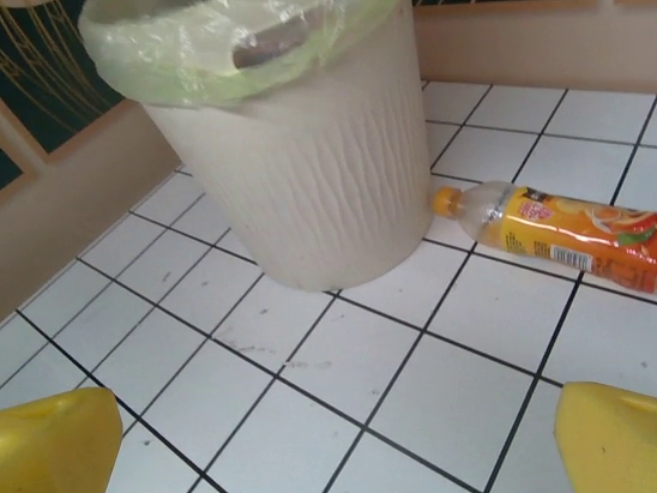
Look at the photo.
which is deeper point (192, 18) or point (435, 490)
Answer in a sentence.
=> In terms of distance to the camera, between point (192, 18) and point (435, 490) the larger belongs to point (435, 490).
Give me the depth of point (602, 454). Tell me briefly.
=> Point (602, 454) is at a depth of 79 millimeters.
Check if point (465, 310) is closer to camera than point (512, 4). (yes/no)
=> yes
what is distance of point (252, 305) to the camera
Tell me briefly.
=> Point (252, 305) has a depth from the camera of 509 millimeters.
